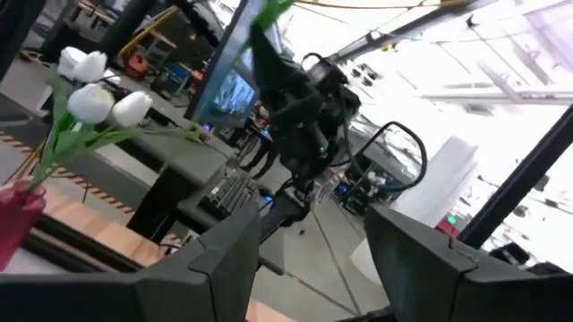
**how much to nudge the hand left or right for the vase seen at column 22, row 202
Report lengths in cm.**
35.7 cm left

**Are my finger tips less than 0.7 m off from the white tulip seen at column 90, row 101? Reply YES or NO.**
YES

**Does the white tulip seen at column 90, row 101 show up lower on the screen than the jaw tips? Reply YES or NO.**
NO

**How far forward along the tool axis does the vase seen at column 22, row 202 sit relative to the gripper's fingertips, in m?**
About 0.235 m

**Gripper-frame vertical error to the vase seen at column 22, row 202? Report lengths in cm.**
11.9 cm down

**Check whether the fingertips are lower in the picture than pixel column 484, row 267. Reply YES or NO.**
NO

